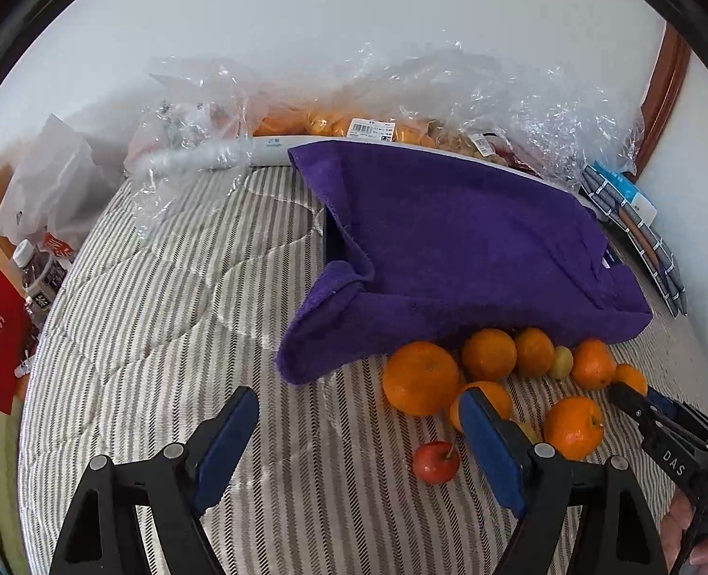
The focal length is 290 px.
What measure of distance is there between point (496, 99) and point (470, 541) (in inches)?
19.63

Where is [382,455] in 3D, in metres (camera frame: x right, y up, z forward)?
(0.015, -0.086, 0.133)

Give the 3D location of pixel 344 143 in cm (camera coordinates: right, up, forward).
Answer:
(-1.0, 14.6, 27.1)

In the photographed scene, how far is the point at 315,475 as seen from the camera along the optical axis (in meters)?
0.12

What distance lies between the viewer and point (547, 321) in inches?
6.45

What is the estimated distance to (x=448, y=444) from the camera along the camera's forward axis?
123 millimetres

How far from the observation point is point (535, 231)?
270 mm

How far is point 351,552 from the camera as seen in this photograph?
0.10m

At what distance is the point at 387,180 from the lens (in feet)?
0.92

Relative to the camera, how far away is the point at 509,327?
163 mm

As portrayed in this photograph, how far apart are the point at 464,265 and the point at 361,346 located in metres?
0.12

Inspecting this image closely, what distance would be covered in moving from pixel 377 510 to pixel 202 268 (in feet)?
0.65

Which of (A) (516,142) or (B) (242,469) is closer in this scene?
(B) (242,469)

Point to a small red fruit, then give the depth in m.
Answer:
(436,462), 0.116 m

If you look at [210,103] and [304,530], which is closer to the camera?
[304,530]

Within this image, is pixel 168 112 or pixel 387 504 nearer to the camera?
pixel 387 504

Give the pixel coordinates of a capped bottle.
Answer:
[40,276]

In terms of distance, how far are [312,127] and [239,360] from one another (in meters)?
0.31

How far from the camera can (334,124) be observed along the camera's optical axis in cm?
34.2
